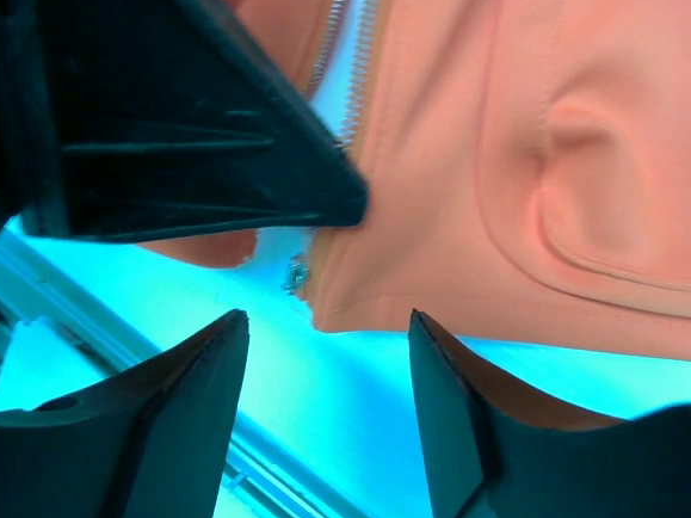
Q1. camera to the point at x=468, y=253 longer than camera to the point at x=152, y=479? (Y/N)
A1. Y

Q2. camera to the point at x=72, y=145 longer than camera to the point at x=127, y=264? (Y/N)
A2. N

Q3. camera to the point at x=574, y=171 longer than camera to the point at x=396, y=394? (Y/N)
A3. N

